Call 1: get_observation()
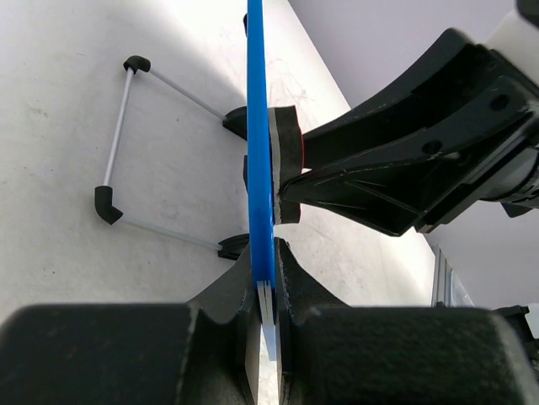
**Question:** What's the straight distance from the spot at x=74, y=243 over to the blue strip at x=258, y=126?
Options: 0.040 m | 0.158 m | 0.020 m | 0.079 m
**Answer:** 0.158 m

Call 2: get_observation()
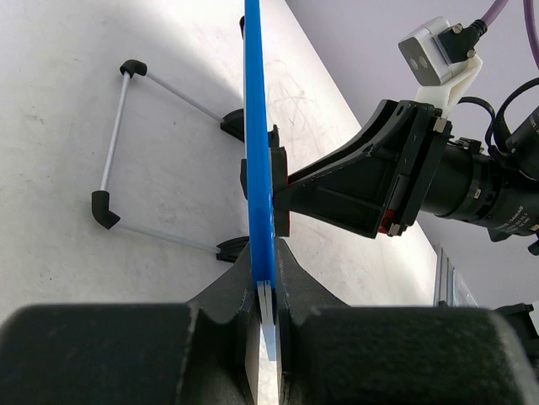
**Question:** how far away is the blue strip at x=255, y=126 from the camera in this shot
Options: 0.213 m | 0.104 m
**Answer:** 0.104 m

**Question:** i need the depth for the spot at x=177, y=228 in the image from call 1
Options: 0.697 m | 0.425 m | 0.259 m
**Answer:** 0.259 m

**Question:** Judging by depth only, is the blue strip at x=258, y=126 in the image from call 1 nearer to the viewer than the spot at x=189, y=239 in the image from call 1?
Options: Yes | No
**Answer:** Yes

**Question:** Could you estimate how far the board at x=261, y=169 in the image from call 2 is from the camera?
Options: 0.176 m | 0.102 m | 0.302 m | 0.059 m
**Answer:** 0.102 m

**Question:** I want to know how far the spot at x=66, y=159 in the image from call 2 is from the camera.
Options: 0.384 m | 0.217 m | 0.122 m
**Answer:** 0.217 m

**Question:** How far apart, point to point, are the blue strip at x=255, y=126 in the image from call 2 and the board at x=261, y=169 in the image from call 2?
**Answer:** 0.014 m.

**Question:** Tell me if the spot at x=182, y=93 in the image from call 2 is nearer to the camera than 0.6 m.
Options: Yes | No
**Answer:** Yes

